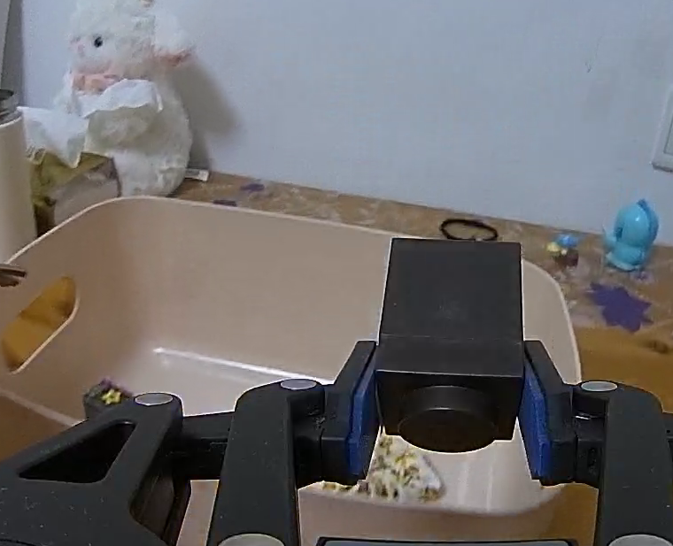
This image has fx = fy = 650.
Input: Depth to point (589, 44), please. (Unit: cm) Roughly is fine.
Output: 59
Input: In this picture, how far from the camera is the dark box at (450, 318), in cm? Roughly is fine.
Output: 13
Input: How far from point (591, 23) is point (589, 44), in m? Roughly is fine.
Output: 0.02
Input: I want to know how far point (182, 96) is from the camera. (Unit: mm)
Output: 735
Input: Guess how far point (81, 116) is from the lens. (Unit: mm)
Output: 606
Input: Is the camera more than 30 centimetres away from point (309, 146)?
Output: yep
